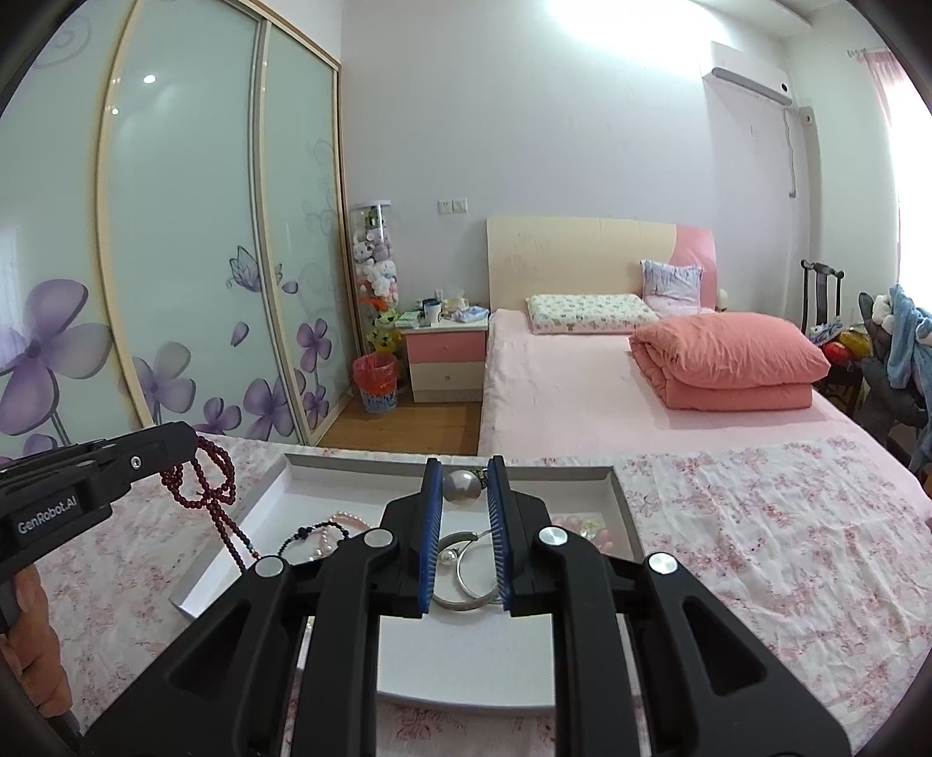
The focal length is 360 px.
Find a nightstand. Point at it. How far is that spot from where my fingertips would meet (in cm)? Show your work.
Where the fingertips would meet: pixel (468, 477), depth: about 12.9 cm
Nightstand: pixel (444, 353), depth: about 194.0 cm
Forward = object depth - fingertip depth = 194.0 - 12.9 = 181.1 cm
Right of the fingertips: about -11.1 cm
Down from the fingertips: about -16.9 cm
Total distance = sqrt(forward^2 + right^2 + down^2) = sqrt(181.1^2 + (-11.1)^2 + (-16.9)^2) = 182.2 cm
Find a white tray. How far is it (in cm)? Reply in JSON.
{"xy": [483, 658], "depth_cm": 17.3}
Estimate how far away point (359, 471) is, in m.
0.33
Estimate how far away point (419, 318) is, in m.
2.01
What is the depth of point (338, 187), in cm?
188.9
